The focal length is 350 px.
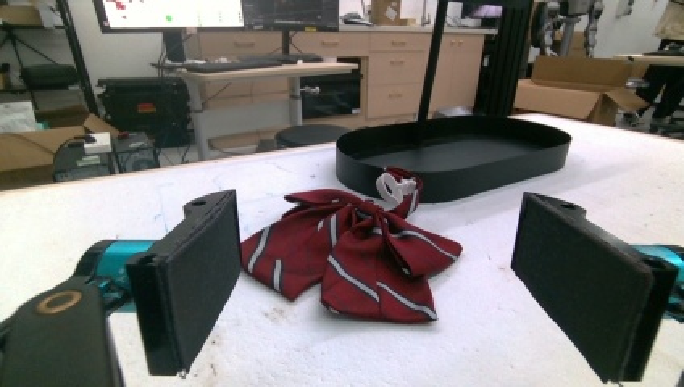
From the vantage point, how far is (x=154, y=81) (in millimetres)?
2500

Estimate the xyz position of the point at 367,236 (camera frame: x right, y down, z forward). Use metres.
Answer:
(0.016, 0.028, 0.234)

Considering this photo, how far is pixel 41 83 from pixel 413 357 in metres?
3.03

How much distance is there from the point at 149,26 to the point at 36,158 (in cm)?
105.0

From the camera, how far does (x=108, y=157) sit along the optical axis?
1360 millimetres

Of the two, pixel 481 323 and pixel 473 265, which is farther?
pixel 473 265

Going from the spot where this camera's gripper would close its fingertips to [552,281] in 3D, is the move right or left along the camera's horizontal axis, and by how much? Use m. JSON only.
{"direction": "right", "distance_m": 0.042}

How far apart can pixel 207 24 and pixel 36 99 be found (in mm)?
1720

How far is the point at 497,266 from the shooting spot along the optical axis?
0.23m

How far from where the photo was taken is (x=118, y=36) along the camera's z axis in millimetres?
2568

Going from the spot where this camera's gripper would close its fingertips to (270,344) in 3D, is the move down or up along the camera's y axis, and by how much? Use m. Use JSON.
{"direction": "down", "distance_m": 0.065}

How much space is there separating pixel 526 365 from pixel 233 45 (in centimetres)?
259.9

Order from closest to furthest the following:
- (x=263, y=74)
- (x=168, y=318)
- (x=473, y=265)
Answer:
(x=168, y=318) → (x=473, y=265) → (x=263, y=74)

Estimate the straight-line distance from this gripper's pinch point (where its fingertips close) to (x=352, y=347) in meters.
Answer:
0.09

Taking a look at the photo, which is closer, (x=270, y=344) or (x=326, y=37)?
(x=270, y=344)

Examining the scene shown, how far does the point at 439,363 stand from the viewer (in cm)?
15.9

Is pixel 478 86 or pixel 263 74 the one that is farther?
pixel 478 86

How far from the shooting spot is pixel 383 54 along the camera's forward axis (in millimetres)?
2945

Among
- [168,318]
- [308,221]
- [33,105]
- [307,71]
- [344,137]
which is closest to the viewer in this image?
[168,318]

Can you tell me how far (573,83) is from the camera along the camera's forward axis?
197.5cm

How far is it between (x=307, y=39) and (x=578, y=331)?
9.195 ft

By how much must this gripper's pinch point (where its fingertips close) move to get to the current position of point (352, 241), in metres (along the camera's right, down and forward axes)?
(-0.003, 0.023, 0.114)

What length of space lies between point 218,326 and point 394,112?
10.511ft

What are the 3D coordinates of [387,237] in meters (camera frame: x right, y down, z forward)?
(0.029, 0.028, 0.222)

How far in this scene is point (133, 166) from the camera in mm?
1504

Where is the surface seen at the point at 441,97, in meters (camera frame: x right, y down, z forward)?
(0.971, -0.943, 3.430)

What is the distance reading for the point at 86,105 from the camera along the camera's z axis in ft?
8.07
